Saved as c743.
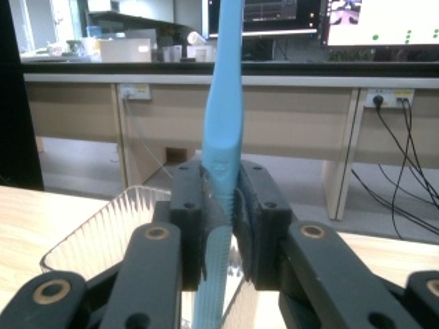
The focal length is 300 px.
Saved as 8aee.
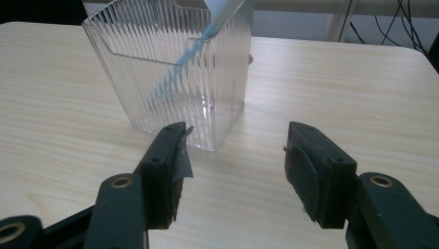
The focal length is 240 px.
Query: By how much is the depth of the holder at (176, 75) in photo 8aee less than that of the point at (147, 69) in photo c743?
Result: 0.800 metres
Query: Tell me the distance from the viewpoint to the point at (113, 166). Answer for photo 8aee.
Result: about 0.206 metres
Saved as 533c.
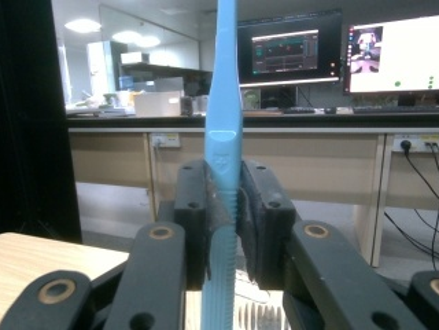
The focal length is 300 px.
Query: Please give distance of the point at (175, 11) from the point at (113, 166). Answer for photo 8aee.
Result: about 0.156 metres
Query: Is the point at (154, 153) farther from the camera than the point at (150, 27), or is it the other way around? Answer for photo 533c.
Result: the point at (150, 27)
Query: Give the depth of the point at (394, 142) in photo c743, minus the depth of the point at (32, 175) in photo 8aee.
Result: 1.157 metres
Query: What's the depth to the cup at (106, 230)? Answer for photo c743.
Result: about 0.202 metres
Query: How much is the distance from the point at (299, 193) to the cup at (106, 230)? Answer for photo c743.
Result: about 1.760 metres
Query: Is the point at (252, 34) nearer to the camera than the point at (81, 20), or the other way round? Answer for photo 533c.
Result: the point at (252, 34)
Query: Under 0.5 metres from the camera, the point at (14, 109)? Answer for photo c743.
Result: no
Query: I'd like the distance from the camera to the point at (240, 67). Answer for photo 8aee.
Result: about 0.207 metres
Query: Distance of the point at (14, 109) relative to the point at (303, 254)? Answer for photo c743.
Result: about 1.273 metres
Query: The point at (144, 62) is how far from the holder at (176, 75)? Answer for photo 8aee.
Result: about 0.025 metres
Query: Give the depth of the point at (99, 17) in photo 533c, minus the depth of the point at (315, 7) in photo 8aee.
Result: 1.858 metres
